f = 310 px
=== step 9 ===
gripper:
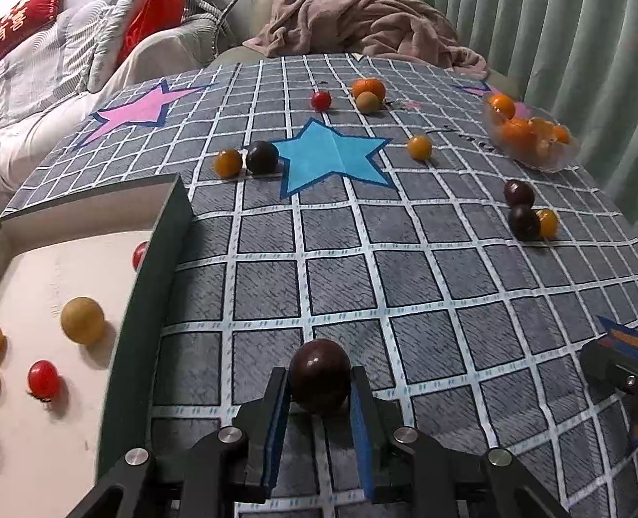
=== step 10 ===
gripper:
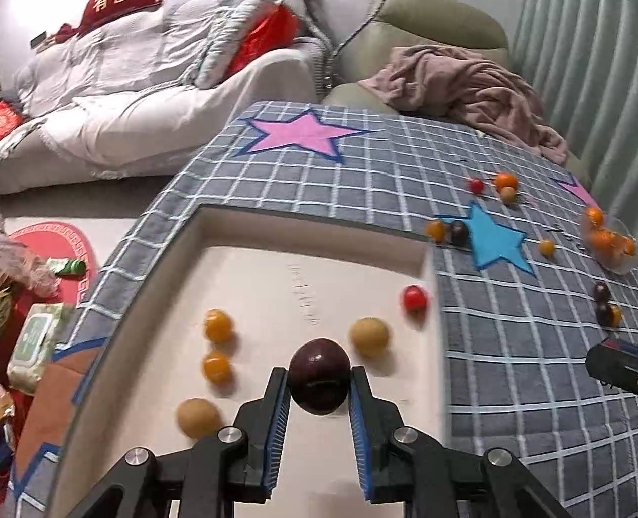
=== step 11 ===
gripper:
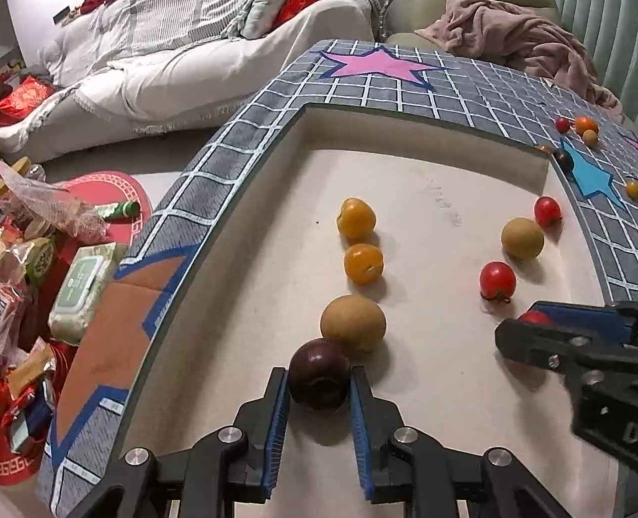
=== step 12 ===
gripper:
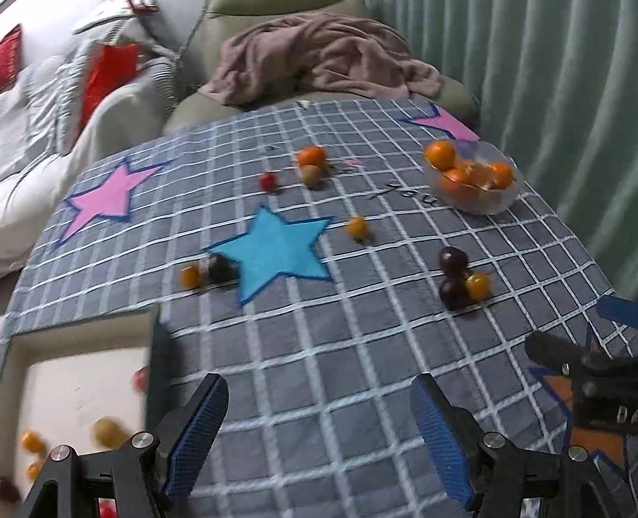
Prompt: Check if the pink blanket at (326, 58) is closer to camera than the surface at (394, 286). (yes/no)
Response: no

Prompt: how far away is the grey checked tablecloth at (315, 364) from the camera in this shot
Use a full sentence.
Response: The camera's distance to the grey checked tablecloth at (315, 364) comes out to 21.5cm.

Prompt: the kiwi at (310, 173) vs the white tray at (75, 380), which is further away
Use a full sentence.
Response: Of the pair the kiwi at (310, 173) and the white tray at (75, 380), the one farther out is the kiwi.

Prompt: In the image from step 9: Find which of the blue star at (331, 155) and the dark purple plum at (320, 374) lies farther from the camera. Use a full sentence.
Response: Out of the blue star at (331, 155) and the dark purple plum at (320, 374), the one further from the camera is the blue star.

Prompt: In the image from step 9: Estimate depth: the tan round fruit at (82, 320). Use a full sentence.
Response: From the lens, the tan round fruit at (82, 320) is about 12.1cm away.

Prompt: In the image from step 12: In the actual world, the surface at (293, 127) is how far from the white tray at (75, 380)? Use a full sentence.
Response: The direct distance between the surface at (293, 127) and the white tray at (75, 380) works out to 47.8cm.

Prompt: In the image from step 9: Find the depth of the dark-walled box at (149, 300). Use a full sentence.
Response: The dark-walled box at (149, 300) appears at a camera distance of 13.4cm.

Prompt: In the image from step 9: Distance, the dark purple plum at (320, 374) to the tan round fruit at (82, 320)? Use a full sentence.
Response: The real-world distance between the dark purple plum at (320, 374) and the tan round fruit at (82, 320) is approximately 12.3cm.

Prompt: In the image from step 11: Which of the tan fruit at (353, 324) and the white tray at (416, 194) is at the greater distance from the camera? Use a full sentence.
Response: For the tan fruit at (353, 324) versus the white tray at (416, 194), the deeper object is the white tray.

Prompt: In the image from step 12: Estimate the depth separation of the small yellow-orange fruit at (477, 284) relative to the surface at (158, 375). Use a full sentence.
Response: Depth-wise, the small yellow-orange fruit at (477, 284) exceeds the surface at (158, 375) by 4.2cm.

